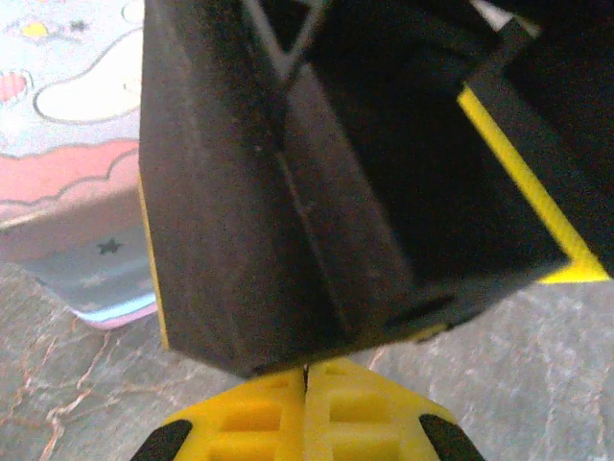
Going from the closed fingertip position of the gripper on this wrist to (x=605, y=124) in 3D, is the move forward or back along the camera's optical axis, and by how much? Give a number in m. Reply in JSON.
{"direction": "back", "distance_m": 0.060}

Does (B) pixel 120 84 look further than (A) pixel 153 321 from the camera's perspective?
No

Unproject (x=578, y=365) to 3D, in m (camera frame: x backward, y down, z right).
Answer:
(-0.152, 0.055, 0.113)

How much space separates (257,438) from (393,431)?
0.02m

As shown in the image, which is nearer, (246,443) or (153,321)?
(246,443)

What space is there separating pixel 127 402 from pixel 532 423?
0.15 metres

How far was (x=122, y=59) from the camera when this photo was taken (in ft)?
0.33

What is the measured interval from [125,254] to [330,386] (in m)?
0.06

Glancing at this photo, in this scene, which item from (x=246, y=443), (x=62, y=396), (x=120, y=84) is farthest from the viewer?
(x=62, y=396)

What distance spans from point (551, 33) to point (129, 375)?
15.0cm

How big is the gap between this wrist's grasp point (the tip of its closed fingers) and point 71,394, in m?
0.09

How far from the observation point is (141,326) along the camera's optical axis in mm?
145

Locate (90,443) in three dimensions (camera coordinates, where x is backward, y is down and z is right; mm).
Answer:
(-123, 70, -70)

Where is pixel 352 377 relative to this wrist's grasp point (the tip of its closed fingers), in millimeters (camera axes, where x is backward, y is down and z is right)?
(16, -5, 9)

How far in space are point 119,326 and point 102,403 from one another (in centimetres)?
2.7

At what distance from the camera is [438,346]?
15.2 centimetres

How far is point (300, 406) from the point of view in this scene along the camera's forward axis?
6.7 cm

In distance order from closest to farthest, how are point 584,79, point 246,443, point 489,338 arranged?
point 584,79, point 246,443, point 489,338

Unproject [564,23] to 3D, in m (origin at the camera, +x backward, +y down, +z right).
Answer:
(-0.035, -0.020, 0.025)

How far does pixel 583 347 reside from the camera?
0.16 metres

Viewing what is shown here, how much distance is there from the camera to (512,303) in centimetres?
16.4

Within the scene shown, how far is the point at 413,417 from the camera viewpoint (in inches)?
2.45

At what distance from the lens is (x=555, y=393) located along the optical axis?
0.14m

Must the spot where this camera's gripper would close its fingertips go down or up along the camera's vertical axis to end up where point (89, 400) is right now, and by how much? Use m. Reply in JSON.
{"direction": "down", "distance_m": 0.024}

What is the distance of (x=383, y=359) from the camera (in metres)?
0.15

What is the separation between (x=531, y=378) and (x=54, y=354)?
18.2 centimetres
